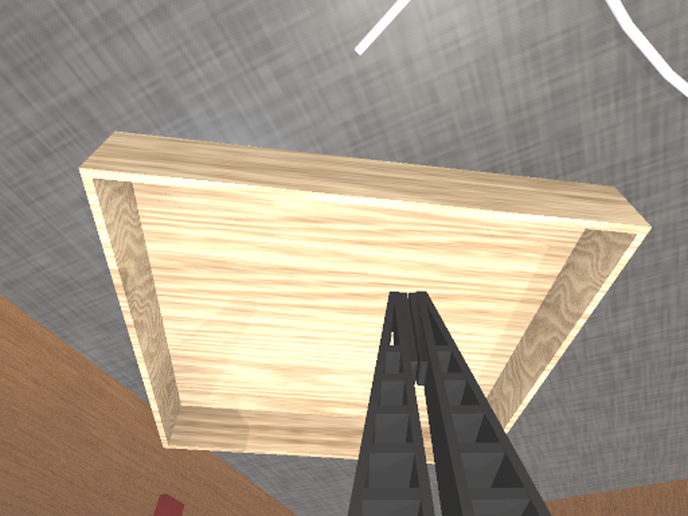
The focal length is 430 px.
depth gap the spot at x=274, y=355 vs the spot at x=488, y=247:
6.9 cm.
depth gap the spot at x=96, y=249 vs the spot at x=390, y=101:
6.1 cm.
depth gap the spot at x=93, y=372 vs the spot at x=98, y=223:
156.6 cm.
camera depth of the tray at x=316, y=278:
28.6 cm.
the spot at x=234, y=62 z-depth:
20.3 cm.
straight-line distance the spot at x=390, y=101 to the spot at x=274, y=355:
21.1 cm.
